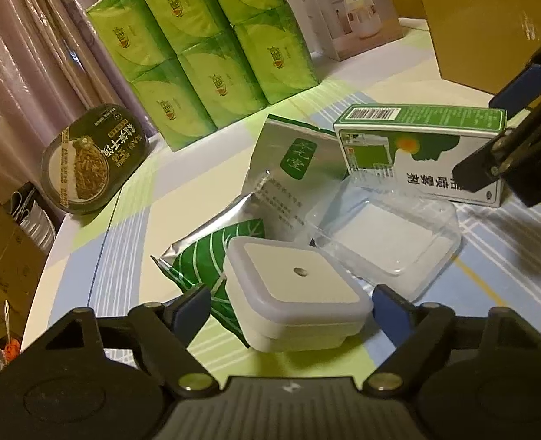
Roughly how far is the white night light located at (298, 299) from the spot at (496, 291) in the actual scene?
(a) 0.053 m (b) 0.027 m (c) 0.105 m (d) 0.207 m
c
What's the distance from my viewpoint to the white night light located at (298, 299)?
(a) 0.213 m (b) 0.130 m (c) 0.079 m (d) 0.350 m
b
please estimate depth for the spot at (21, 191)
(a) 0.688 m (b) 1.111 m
b
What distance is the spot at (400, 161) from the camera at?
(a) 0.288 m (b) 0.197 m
b
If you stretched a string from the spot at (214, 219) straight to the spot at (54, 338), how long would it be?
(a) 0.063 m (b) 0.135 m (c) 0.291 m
b
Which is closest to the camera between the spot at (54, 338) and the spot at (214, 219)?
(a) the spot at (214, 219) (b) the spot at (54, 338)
b
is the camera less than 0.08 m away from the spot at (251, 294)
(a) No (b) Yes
a
